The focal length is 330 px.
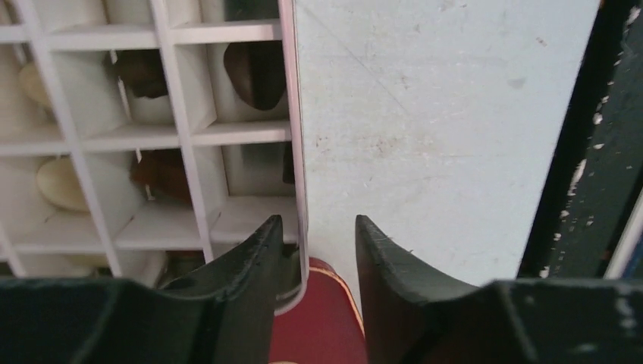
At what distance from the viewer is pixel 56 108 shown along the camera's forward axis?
0.125 m

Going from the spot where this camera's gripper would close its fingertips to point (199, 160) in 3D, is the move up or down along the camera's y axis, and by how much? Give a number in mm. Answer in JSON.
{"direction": "up", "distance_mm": 27}

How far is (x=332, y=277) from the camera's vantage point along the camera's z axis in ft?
0.686

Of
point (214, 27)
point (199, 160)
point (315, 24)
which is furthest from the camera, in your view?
point (315, 24)

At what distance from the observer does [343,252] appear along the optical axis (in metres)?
0.220

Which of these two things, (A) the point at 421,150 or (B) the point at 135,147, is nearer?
(B) the point at 135,147

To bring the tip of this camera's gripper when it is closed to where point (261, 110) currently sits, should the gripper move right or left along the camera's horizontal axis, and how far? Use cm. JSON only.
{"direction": "left", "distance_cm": 2.8}

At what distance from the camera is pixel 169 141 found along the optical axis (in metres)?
0.133

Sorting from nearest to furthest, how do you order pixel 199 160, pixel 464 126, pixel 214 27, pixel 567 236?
1. pixel 214 27
2. pixel 199 160
3. pixel 464 126
4. pixel 567 236

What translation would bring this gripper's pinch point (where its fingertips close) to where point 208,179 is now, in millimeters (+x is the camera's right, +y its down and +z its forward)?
(-52, -19, 2)

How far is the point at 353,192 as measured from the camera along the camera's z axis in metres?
0.203

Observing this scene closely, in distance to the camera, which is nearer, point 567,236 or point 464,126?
point 464,126

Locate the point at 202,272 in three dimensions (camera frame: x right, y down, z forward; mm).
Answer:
(-31, 23, 83)

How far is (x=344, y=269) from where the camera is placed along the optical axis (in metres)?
0.225

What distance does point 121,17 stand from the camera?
161 mm

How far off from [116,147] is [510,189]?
0.718ft

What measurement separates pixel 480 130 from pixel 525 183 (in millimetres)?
50

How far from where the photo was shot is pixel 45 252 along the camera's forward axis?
153 millimetres

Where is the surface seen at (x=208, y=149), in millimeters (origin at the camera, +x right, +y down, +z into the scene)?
(-54, -16, 153)

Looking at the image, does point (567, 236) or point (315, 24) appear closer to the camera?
point (315, 24)

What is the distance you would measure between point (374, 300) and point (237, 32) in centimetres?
10.4

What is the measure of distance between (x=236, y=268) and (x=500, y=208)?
18.8 centimetres

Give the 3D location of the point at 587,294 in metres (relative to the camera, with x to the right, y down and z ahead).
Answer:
(0.027, 0.011, 0.033)

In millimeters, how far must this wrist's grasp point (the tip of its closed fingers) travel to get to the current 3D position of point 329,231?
66

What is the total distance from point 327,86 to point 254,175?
6.6 centimetres

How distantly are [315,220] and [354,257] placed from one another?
0.039 m

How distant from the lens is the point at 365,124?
18.7 centimetres
